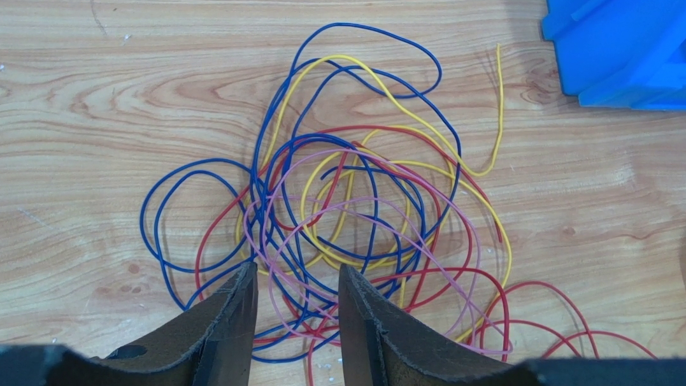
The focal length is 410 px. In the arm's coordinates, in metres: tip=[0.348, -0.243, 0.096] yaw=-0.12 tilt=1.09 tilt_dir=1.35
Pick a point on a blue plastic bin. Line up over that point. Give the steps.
Blue plastic bin: at (623, 34)
Spot straight below the gripper: (266, 288)
Gap right in the image ~ 0.200 m
Gap up in the image ~ 0.152 m
Image right, in the arm's axes = (cos(yaw), sin(yaw)) = (cos(-0.12), sin(-0.12)) = (0.993, -0.120)
Image up, in the arm's axes = (-sin(yaw), cos(yaw)) = (0.120, 0.993)
Move = gap right * image right + gap up * image up = 0.200 * (0.993, -0.120) + 0.152 * (0.120, 0.993) = (0.217, 0.127) m
New position = tip + move = (0.348, -0.243) + (0.217, 0.127) = (0.565, -0.116) m
Distance to move = sqrt(0.217**2 + 0.127**2) = 0.251 m
Lined up to begin with (within 0.02 m)? 0.251 >= 0.02, so no
